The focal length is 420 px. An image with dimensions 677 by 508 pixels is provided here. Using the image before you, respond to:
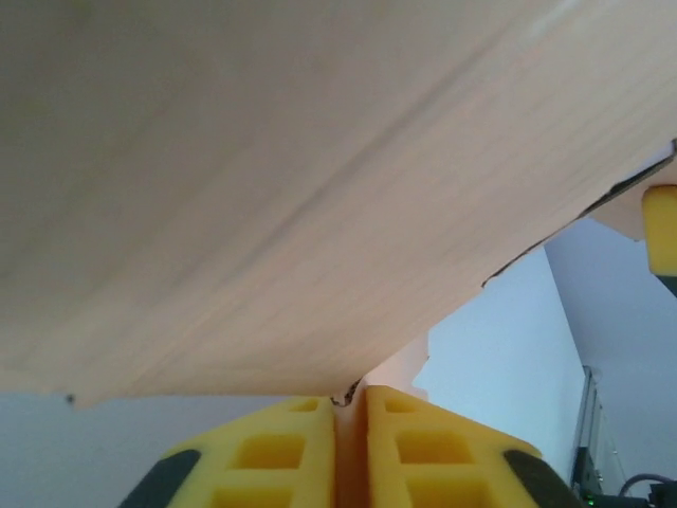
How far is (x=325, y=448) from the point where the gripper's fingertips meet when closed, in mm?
28

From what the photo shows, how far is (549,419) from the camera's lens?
0.49 metres

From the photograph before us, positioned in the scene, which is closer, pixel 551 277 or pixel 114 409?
pixel 114 409

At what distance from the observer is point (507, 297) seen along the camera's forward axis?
18.46 inches

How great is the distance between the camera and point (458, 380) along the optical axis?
31.7 cm

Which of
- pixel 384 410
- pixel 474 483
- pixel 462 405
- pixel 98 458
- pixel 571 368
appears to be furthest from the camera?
pixel 571 368

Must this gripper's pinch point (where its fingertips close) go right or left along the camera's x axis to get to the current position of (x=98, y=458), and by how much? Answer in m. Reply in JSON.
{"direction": "left", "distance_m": 0.068}

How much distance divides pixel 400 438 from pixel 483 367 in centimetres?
32.6

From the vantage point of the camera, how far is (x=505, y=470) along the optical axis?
5.9 centimetres

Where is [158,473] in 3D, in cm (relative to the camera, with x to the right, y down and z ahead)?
(-2.6, 3.2, 5.9)

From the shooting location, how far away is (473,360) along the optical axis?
0.35 meters

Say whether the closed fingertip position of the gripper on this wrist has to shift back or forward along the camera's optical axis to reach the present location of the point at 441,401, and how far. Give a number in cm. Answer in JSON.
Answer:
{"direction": "forward", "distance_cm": 19.4}

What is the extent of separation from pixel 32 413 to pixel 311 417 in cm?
8.1

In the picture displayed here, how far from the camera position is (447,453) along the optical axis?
70 mm

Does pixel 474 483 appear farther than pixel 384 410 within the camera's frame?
No

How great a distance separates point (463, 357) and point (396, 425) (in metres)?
0.28

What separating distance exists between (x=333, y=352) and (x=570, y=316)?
75.8 cm

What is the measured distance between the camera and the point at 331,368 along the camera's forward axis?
0.07m

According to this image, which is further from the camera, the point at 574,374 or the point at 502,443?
the point at 574,374

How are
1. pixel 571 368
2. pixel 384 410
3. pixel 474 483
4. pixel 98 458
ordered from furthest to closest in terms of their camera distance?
pixel 571 368 → pixel 98 458 → pixel 384 410 → pixel 474 483

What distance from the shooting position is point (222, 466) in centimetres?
6.1

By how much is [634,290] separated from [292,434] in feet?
2.44

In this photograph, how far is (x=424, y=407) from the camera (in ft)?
0.26

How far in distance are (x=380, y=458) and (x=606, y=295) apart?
2.438ft

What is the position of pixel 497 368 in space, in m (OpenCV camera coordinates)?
(0.154, 0.108, 0.390)

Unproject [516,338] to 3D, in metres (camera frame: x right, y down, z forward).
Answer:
(0.201, 0.093, 0.457)

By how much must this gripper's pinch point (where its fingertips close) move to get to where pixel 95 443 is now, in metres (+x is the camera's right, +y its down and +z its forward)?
(-0.070, 0.019, 0.023)
